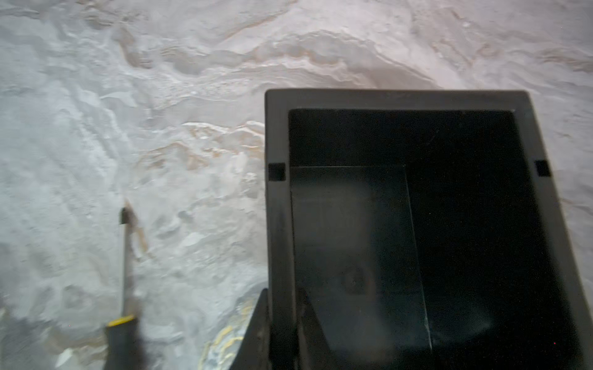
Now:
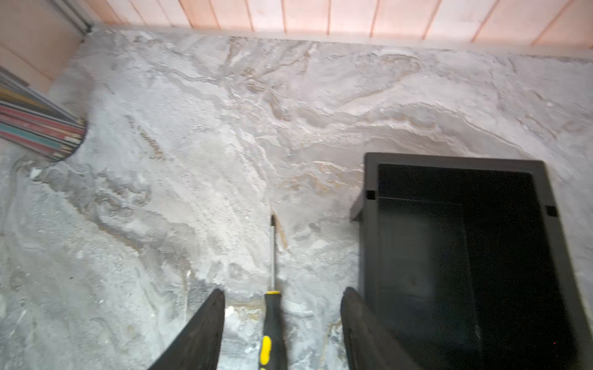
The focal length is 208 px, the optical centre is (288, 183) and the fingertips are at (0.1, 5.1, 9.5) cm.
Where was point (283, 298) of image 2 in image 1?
[142, 323]
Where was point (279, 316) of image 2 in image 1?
[135, 349]
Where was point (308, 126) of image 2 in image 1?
[176, 74]
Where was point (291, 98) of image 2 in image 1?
[151, 35]
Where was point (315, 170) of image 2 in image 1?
[186, 135]
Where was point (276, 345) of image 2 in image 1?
out of view
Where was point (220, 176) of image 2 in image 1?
[47, 161]
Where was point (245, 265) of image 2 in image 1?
[88, 286]
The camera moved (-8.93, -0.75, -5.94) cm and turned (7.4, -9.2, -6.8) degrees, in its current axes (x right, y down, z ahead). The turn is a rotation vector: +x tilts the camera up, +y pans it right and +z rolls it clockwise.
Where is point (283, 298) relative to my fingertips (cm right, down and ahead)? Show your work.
In image 1: (142, 323)
Lens distortion: small
Without the rotation = (142, 323) rotated by (-7.4, 9.2, 6.8) degrees = (161, 331)
Disparity in x = 161 - 283 = -122 px
Pixels from centre = 161 - 288 = -127 px
Depth = (focal length × move right - pixels from centre × move ahead) / disparity = (208 × (-8.93) - (-127) × (-5.94)) / (-122) = (-1857.44 - 754.38) / (-122) = -2611.82 / (-122) = 21.4 cm
Right of the camera ≈ -0.5 cm
Down from the camera ≈ 11.1 cm
From the fingertips = (right, down, depth) - fingertips = (-0.5, 11.1, 21.4) - (0.1, 5.1, 9.5) = (-0.6, 6.0, 11.9) cm
Between the fingers? no
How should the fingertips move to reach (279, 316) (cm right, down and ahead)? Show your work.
In image 1: (135, 349)
Lens distortion: small
Without the rotation = (135, 349) rotated by (-7.4, 9.2, 6.8) degrees = (149, 357)
Disparity in x = 149 - 279 = -130 px
Pixels from centre = 149 - 288 = -139 px
Depth = (focal length × move right - pixels from centre × move ahead) / disparity = (208 × (-8.93) - (-139) × (-5.94)) / (-130) = (-1857.44 - 825.66) / (-130) = -2683.1 / (-130) = 20.6 cm
Right of the camera ≈ -0.9 cm
Down from the camera ≈ 12.3 cm
From the fingertips = (right, down, depth) - fingertips = (-0.9, 12.3, 20.6) - (0.1, 5.1, 9.5) = (-1.0, 7.2, 11.1) cm
Between the fingers? no
